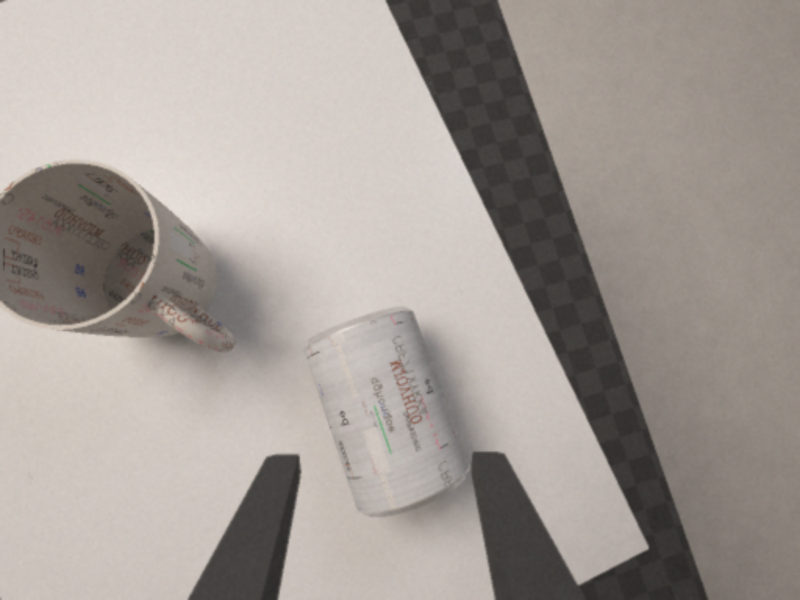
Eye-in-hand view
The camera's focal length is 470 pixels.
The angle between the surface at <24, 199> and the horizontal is 90 deg.
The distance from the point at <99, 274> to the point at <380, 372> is 0.219 m.
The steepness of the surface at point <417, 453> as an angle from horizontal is 13 deg.
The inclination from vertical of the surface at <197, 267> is 3 deg.
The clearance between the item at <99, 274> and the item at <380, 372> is 0.042 m.
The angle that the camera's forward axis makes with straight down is 9 deg.
